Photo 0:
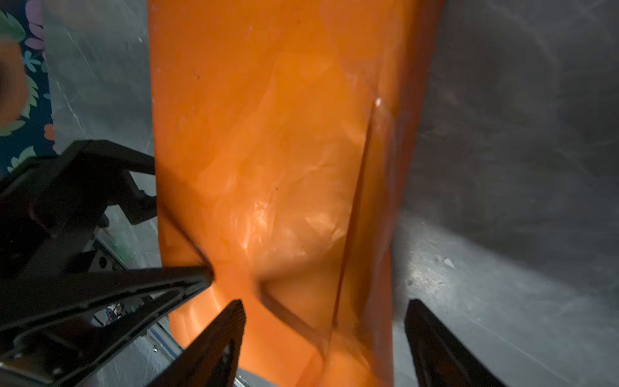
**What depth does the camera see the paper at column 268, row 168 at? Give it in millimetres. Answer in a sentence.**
The paper at column 268, row 168 sits about 86 mm away.

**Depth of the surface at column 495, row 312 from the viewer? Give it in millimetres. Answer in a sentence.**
The camera is 126 mm from the surface at column 495, row 312.

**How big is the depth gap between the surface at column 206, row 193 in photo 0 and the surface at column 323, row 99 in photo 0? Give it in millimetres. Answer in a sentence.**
Depth difference is 34 mm.

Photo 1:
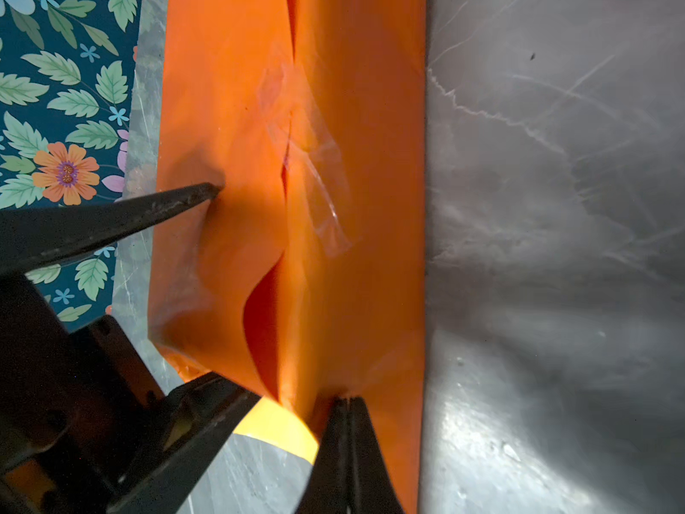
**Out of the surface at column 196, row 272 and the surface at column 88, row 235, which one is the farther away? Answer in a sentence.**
The surface at column 196, row 272 is more distant.

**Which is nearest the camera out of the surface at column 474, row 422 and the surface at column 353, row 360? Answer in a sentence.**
That would be the surface at column 353, row 360.

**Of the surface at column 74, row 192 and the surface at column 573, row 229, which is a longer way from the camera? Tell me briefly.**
Probably the surface at column 74, row 192.

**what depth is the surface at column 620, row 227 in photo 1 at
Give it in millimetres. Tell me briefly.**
Around 92 mm.

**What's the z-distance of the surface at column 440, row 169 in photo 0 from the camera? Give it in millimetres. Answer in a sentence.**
It's 128 mm away.

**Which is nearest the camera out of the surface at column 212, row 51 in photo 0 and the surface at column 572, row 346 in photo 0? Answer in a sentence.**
The surface at column 212, row 51 in photo 0 is closest.

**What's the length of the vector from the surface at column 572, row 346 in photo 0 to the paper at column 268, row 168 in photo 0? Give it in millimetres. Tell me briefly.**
Approximately 177 mm.

